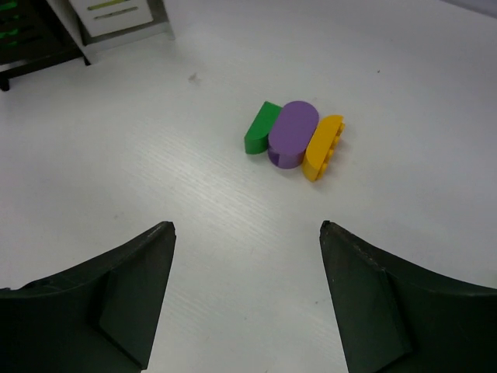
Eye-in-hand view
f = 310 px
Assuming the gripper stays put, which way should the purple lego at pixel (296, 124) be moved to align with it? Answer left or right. Left.
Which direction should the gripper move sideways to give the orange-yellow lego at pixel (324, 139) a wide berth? Left.
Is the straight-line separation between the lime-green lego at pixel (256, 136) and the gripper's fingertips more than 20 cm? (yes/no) No.
